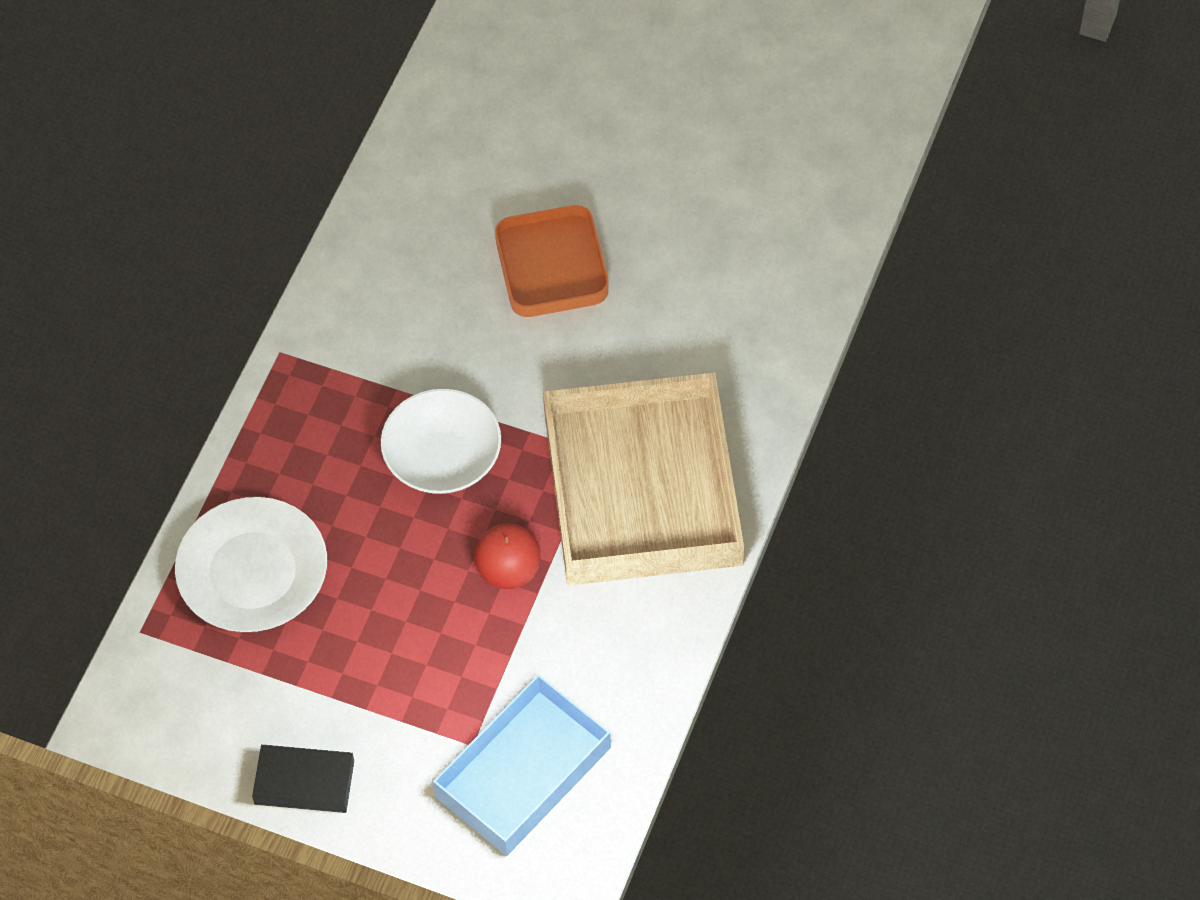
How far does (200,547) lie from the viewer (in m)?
3.642

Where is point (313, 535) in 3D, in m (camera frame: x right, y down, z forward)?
(-0.345, 0.103, 3.641)

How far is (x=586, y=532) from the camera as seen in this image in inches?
143.95

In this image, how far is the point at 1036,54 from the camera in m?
5.065

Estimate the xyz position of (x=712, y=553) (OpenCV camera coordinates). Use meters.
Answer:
(0.134, 0.123, 3.597)

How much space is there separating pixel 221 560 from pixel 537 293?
53.4 centimetres

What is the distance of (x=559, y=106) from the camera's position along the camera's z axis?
397.5cm

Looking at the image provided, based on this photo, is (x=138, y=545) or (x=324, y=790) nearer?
(x=324, y=790)

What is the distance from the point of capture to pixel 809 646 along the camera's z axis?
4.525 meters

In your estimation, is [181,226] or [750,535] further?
[181,226]

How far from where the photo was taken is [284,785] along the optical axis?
11.392 feet

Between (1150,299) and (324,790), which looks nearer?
(324,790)

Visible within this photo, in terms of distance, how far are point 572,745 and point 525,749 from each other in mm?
55

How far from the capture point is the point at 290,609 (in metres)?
3.595

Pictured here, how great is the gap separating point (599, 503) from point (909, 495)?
3.560 ft

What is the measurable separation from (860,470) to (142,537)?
110.8cm

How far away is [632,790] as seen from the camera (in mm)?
3492
